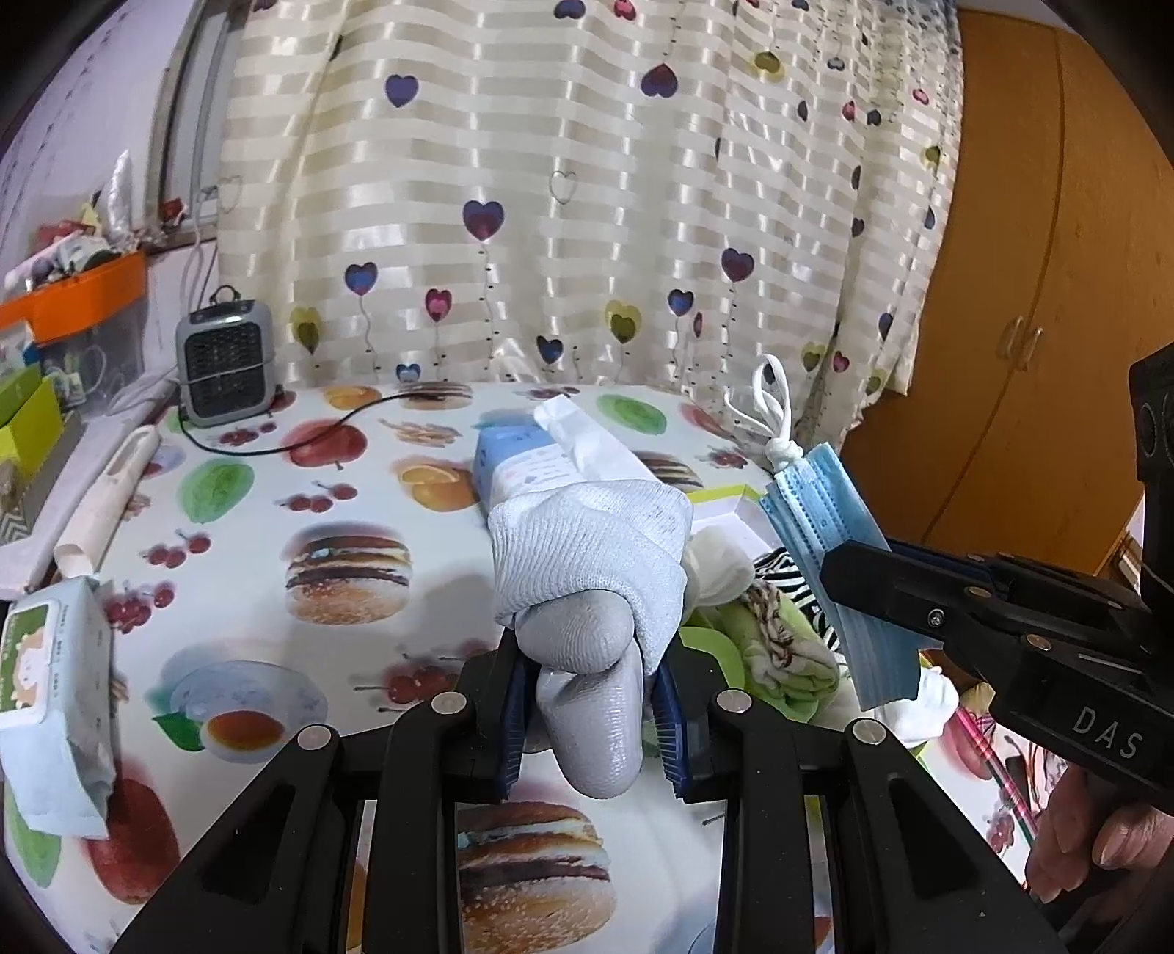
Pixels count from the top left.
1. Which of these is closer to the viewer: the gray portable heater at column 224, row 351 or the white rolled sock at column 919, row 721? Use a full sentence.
Of the gray portable heater at column 224, row 351 and the white rolled sock at column 919, row 721, the shallower in depth is the white rolled sock.
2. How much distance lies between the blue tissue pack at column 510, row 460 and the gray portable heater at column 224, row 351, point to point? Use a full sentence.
The straight-line distance between the blue tissue pack at column 510, row 460 and the gray portable heater at column 224, row 351 is 35.0 cm.
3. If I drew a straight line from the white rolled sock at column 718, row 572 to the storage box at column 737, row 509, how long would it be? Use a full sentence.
The straight-line distance between the white rolled sock at column 718, row 572 and the storage box at column 737, row 509 is 17.0 cm.
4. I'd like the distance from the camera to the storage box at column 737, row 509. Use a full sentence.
The camera is separated from the storage box at column 737, row 509 by 42.3 cm.
